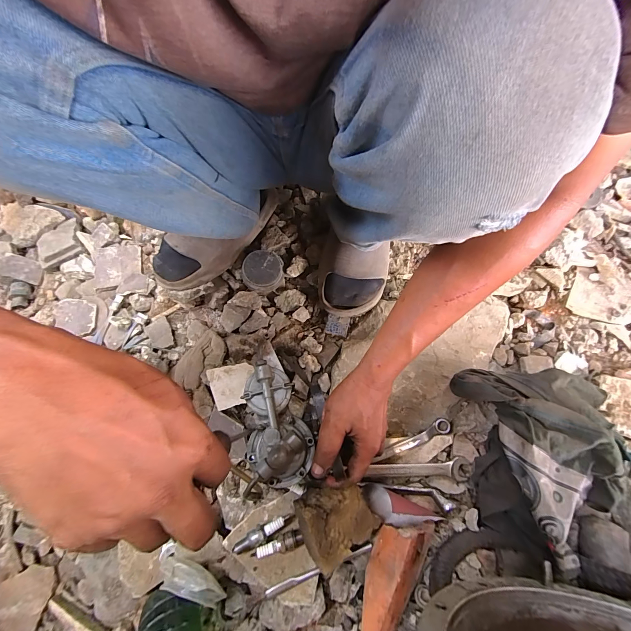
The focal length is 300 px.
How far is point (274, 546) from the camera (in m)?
0.367
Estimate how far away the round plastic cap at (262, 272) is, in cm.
53.2
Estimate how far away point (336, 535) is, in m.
0.360
